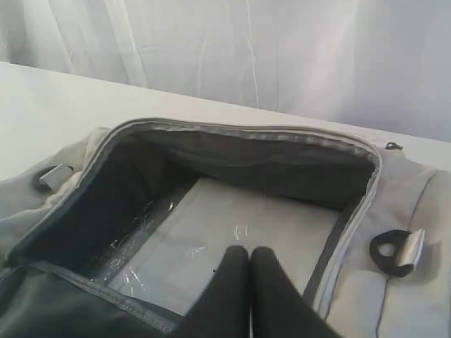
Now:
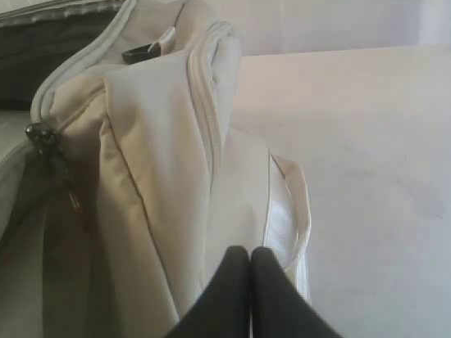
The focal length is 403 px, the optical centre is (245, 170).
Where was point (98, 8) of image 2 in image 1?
[339, 146]
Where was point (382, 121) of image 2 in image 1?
out of view
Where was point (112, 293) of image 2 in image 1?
out of view
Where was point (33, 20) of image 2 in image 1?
[278, 138]
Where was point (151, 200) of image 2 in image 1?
out of view
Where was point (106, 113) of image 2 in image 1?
out of view
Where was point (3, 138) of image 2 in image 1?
[227, 219]
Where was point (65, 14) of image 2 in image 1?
[307, 140]
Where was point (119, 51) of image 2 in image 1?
[364, 235]
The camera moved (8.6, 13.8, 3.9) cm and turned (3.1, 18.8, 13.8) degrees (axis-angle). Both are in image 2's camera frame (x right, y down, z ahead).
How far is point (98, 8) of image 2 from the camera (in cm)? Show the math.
Match in image 1: (339, 146)
Lens distortion: small
With the camera's turn undone = (339, 146) rotated by (-3.1, -18.8, -13.8) degrees = (201, 163)
Disparity in y = 163 - 8 = 155 px
Pixels from centre = 163 - 170 = -7 px
Depth = (focal length × move down - pixels from centre × move ahead) / disparity = (403 × 13.8 - (-7) × 3.9) / 155 = (5561.4 - (-27.3)) / 155 = 5588.7 / 155 = 36.1 cm
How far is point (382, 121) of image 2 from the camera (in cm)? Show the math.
Match in image 1: out of view, so can't triangulate
Depth by eye ≈ 49.2 cm
